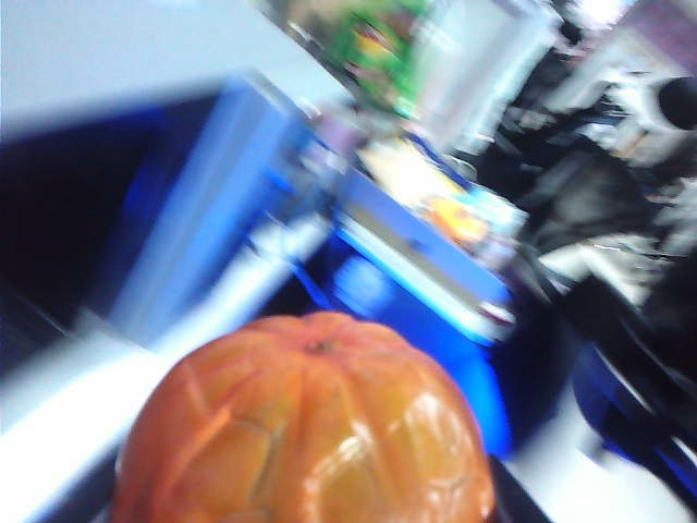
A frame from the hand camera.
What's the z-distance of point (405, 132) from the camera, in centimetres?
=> Roughly 95.0 centimetres.
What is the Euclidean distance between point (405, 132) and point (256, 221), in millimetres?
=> Roughly 637 millimetres.
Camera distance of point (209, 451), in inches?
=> Roughly 2.8 inches.
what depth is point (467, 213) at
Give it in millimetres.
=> Roughly 808 millimetres.
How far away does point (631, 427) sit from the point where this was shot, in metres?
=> Roughly 0.201 metres.
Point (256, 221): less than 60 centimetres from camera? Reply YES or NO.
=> YES.
